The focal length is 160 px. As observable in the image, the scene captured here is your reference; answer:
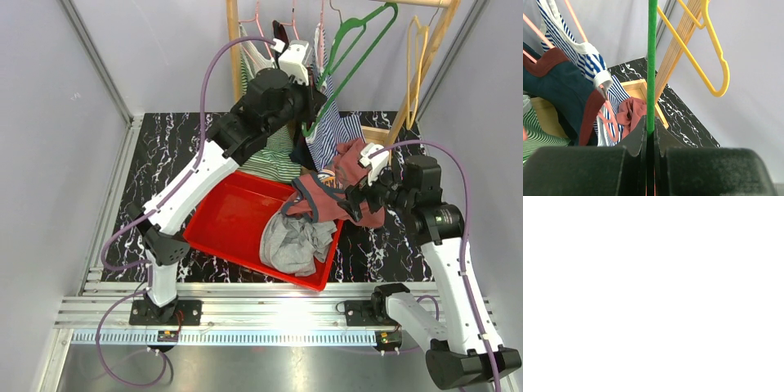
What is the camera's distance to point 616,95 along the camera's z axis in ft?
2.002

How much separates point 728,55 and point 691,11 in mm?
274

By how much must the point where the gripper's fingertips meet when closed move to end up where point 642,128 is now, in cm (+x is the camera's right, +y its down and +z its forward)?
(-0.5, 0.0, -4.3)

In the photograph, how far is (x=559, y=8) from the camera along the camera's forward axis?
0.415 meters

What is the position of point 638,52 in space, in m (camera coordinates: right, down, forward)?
(-0.078, -0.234, 0.798)

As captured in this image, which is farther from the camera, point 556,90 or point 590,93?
point 556,90

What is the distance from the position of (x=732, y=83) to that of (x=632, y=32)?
44.4 cm

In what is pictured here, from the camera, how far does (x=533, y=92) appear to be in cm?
24.6

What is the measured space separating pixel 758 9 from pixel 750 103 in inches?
11.79

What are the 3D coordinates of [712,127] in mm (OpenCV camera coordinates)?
(268, 129, 728)

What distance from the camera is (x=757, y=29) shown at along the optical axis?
46.7 centimetres

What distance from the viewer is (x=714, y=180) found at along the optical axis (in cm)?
3.1

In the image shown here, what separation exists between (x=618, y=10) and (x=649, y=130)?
545 mm

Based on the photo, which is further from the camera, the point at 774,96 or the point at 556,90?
the point at 774,96

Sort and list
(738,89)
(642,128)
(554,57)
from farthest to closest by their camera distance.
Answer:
(738,89) → (554,57) → (642,128)

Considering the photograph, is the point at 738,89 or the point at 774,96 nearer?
the point at 774,96

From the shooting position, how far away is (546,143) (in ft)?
1.041

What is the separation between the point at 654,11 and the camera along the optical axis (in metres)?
0.091

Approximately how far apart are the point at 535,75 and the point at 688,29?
0.322m

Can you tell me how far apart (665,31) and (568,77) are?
2.074 ft

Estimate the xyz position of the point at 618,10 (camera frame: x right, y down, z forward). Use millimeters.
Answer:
(-118, -300, 532)

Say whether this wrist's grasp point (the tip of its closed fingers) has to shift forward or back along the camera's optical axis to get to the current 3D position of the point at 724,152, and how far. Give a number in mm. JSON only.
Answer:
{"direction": "back", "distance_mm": 115}

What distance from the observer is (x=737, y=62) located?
0.546 meters

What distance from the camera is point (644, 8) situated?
1.937 feet

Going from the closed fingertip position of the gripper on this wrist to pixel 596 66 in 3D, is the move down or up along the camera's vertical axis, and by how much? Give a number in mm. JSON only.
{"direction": "up", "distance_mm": 57}

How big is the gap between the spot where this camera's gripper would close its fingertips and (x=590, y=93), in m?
0.083

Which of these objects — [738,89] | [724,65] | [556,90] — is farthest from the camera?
[738,89]
